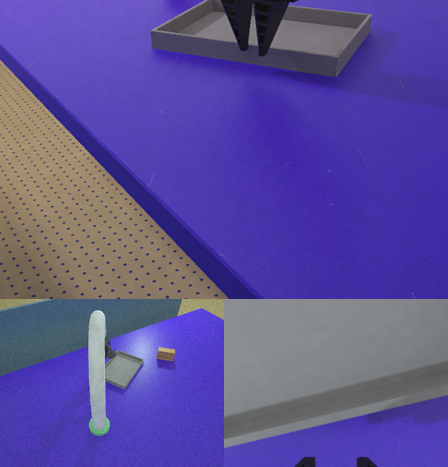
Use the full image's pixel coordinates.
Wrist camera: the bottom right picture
point (254, 356) depth value (centimeters) = 11.6
point (354, 332) depth (centimeters) = 11.2
camera-to-point (322, 347) distance (centimeters) = 11.5
point (335, 369) depth value (centimeters) = 11.8
